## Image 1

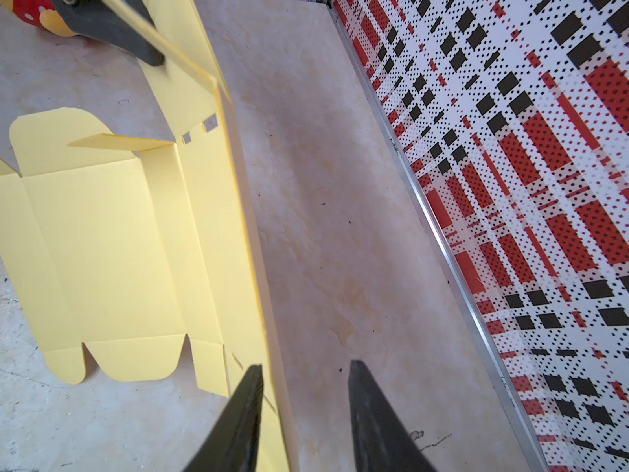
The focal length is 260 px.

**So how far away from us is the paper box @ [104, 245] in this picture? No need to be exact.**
192 millimeters.

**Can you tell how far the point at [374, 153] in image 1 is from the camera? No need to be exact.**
465 millimeters.

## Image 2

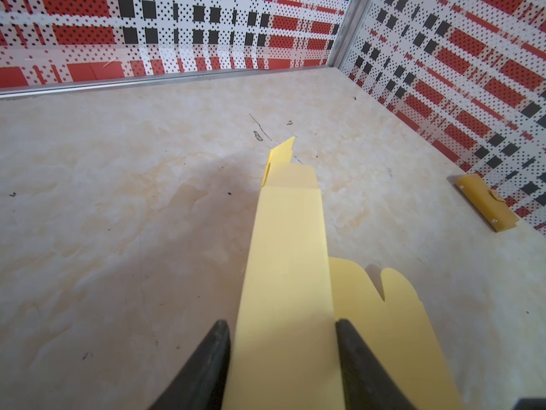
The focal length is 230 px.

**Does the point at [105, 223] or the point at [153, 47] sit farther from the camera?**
The point at [153, 47].

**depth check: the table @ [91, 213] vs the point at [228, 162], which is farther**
The point at [228, 162].

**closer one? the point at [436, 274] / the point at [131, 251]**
The point at [131, 251].

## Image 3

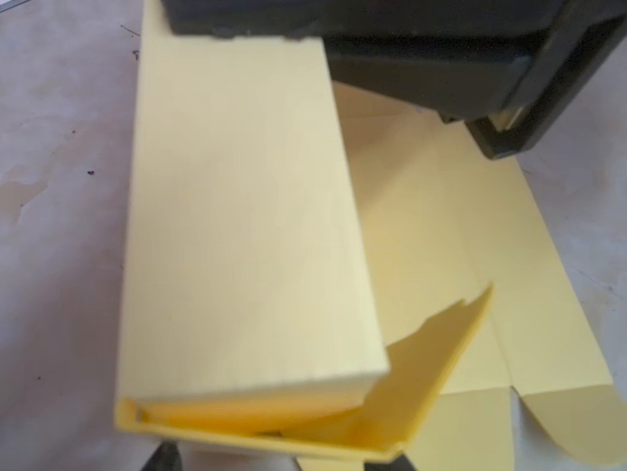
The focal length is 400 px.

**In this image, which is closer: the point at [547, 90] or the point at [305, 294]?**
The point at [305, 294].

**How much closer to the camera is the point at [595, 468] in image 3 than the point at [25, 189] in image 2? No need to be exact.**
58 millimeters.

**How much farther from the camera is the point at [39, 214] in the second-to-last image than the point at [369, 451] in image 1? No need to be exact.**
138 millimeters.

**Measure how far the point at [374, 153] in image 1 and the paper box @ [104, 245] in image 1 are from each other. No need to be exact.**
404 millimeters.

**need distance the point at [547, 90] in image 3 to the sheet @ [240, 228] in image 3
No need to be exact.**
96 millimeters.

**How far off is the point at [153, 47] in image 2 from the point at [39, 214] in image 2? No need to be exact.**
305 millimeters.

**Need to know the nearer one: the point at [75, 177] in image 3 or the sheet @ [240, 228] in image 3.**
The sheet @ [240, 228] in image 3.

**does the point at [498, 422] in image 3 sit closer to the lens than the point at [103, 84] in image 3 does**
Yes.

